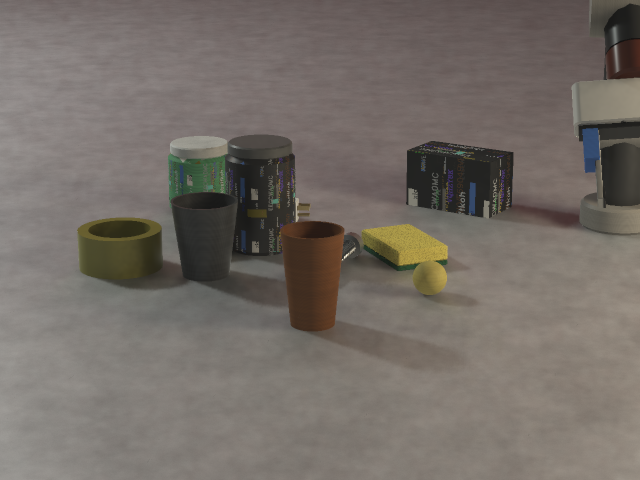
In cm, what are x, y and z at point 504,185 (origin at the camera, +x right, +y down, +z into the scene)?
(25.6, -7.6, 201.0)

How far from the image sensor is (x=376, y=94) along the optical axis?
2.825 metres

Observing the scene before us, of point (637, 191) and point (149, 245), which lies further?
point (637, 191)

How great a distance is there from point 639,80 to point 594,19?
9.3cm

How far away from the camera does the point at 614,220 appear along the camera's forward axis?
1.901 m

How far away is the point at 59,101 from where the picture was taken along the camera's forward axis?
2.763m

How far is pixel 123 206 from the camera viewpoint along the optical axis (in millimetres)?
2048

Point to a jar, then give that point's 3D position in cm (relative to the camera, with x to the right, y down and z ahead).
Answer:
[261,191], at (-7.2, -6.0, 179.4)

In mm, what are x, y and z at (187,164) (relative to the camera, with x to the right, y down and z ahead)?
(-180, -103, 1973)

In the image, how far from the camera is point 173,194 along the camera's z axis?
2001 millimetres

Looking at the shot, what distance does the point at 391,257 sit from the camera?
1.774m

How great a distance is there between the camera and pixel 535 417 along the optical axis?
4.417 ft

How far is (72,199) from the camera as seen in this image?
82.04 inches

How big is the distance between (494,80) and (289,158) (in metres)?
1.243

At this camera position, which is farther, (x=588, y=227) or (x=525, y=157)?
(x=525, y=157)

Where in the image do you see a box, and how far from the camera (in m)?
(459, 179), 1.996 m

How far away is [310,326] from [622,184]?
0.559 metres

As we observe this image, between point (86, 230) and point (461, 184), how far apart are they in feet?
1.760

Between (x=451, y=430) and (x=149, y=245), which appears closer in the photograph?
(x=451, y=430)
